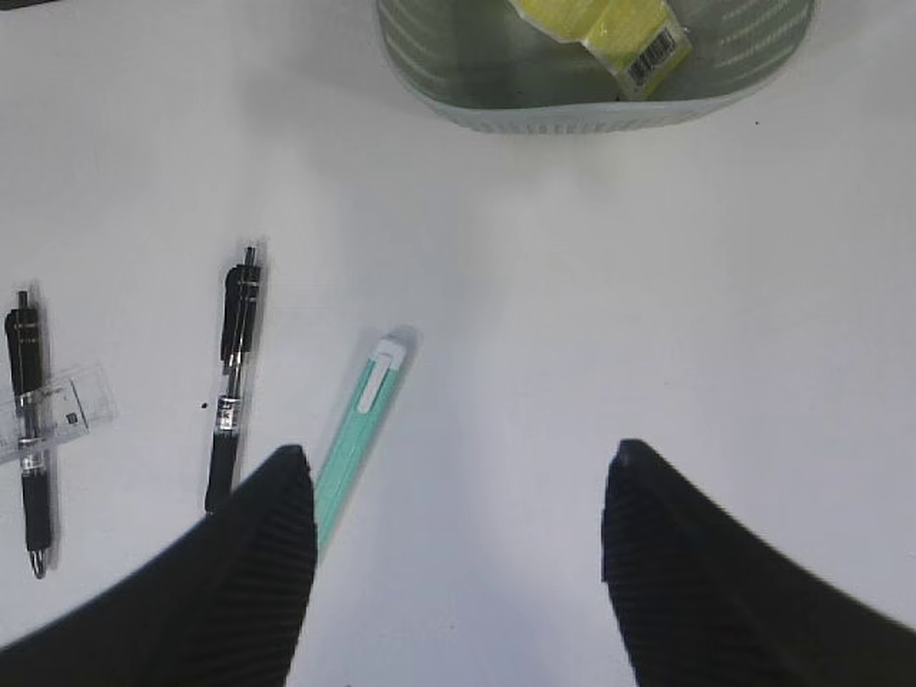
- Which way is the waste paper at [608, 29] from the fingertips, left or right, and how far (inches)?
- right: 2.8 inches
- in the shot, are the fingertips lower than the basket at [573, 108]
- yep
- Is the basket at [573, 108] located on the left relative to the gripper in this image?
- nope
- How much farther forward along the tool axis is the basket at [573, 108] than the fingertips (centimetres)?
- 13.4 centimetres
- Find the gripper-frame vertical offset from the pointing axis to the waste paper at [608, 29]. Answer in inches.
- up: 2.4 inches
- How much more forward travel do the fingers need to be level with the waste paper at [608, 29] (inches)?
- 8.8 inches
